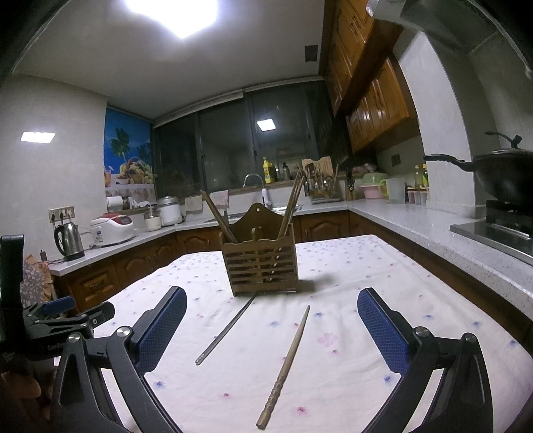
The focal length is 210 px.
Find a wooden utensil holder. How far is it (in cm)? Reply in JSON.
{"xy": [263, 265], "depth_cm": 39.9}
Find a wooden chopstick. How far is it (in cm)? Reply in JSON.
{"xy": [274, 396], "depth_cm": 16.0}
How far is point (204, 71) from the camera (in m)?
1.519
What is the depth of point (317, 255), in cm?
59.5
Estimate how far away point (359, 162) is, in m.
1.926
